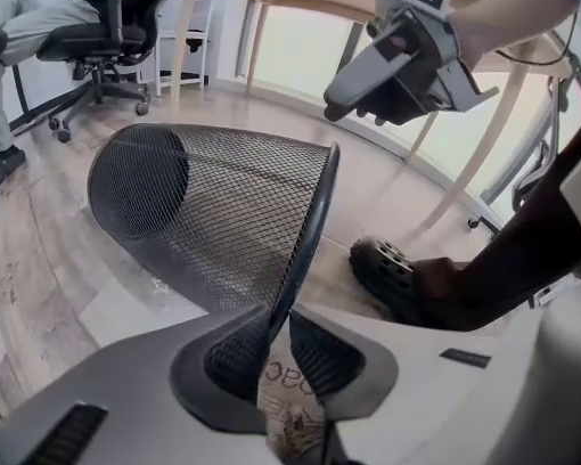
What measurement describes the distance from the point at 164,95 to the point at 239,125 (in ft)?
2.575

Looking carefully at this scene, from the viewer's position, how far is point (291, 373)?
0.698 feet

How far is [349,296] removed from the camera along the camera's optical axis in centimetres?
31.7

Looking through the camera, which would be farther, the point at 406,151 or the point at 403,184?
the point at 406,151

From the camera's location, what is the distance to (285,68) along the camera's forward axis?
3.676ft

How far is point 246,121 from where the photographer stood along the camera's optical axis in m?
0.715

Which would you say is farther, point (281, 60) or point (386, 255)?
point (281, 60)

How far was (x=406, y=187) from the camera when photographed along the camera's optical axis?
2.394 feet

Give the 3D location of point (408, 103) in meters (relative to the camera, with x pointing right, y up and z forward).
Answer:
(0.129, 0.136, 0.136)

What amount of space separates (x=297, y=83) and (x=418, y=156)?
1141 millimetres

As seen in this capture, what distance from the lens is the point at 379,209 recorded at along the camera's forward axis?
0.541 meters

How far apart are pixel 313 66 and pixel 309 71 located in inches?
2.14

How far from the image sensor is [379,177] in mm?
702

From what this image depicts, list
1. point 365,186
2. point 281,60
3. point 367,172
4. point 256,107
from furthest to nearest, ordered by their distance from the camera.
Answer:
point 281,60, point 256,107, point 367,172, point 365,186

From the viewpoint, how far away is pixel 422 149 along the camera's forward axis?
1.109 m

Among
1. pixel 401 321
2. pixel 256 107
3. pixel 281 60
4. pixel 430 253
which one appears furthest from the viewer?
pixel 281 60

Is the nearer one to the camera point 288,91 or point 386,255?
point 386,255

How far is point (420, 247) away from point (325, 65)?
1494mm

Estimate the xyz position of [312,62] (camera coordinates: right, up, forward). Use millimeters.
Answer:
(202, 1382, 1026)

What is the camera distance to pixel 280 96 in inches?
40.70

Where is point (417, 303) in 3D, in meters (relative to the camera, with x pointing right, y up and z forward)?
(0.227, -0.130, 0.261)

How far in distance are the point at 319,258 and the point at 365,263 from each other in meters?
0.092

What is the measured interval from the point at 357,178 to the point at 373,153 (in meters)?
0.419
